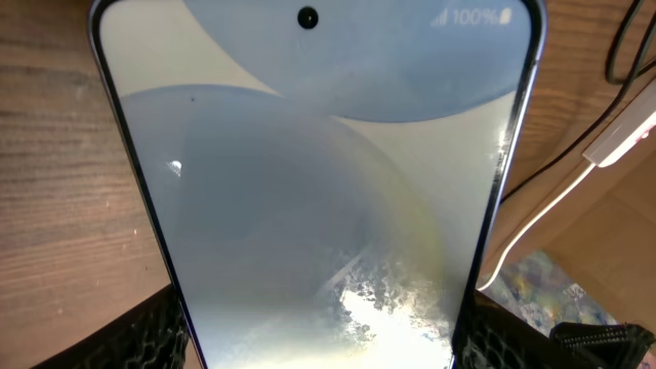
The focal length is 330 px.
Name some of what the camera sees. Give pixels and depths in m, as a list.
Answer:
- phone [318,205]: 0.071 m

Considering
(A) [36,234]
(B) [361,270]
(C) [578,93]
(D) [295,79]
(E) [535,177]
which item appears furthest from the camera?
(E) [535,177]

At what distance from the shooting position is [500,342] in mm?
72

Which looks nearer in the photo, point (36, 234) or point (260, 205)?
point (260, 205)

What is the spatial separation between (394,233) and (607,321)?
99.4 cm

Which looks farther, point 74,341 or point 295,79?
point 74,341

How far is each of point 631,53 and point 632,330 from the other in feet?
0.80

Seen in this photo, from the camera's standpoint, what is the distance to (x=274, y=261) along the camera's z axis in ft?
0.26

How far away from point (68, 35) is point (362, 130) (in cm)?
9.1

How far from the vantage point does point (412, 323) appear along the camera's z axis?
87 mm

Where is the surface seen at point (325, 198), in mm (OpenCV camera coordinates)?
(-1, 3, 70)

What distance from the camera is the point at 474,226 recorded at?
0.07 metres

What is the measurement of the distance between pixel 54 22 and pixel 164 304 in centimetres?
8.2

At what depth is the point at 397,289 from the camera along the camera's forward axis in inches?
3.20

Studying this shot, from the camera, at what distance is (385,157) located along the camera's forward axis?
0.213 feet

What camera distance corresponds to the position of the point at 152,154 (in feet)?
0.22

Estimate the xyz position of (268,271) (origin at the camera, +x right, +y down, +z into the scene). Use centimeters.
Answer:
(-1.5, 2.1, 8.0)

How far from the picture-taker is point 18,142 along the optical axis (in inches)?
4.16
